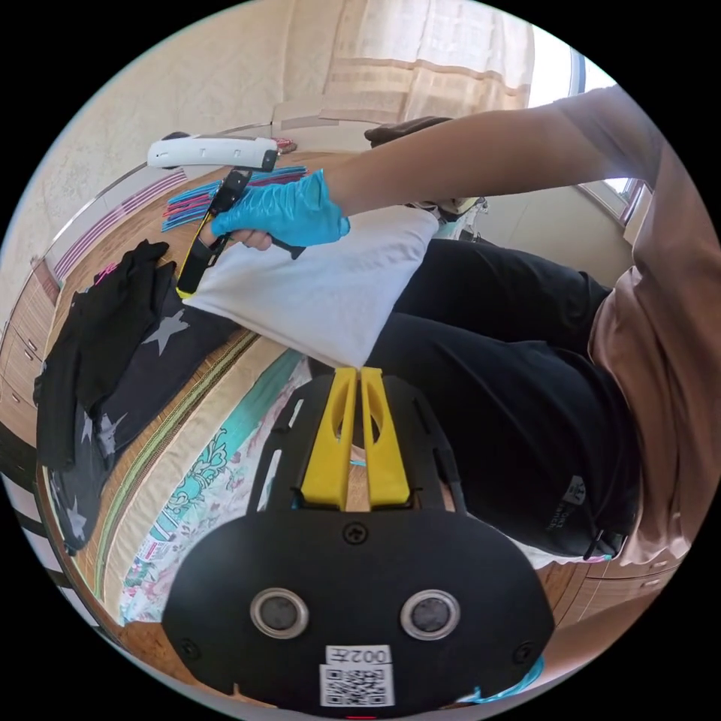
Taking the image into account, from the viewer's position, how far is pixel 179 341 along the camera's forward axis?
0.727ft

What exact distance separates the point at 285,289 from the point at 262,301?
0.03m

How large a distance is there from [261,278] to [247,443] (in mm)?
216

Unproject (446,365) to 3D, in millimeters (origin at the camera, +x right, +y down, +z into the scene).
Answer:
(82, -1, 207)

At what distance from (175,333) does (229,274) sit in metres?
0.12

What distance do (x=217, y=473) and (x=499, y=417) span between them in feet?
0.95

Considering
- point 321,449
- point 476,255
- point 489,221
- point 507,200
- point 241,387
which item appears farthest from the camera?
point 489,221

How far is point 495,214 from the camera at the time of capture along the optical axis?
4.366ft

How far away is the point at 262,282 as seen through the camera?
0.815 feet

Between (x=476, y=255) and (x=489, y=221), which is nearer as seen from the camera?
(x=476, y=255)

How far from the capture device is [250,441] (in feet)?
0.79

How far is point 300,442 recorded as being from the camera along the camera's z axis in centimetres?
7.6

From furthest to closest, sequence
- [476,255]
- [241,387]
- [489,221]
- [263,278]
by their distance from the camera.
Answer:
[489,221], [476,255], [263,278], [241,387]

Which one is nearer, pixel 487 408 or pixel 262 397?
pixel 487 408

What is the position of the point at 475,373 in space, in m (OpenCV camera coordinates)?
(0.107, 0.007, 0.192)

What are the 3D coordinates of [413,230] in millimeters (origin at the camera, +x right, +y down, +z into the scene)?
(85, -238, 325)

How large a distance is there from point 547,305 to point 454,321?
149 millimetres

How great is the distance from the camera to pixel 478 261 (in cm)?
28.9

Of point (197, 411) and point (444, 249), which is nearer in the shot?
point (197, 411)

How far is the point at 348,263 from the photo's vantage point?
0.27 metres

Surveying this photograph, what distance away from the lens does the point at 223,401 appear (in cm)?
19.5

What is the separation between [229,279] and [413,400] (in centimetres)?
29.9

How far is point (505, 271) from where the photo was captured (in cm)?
26.5
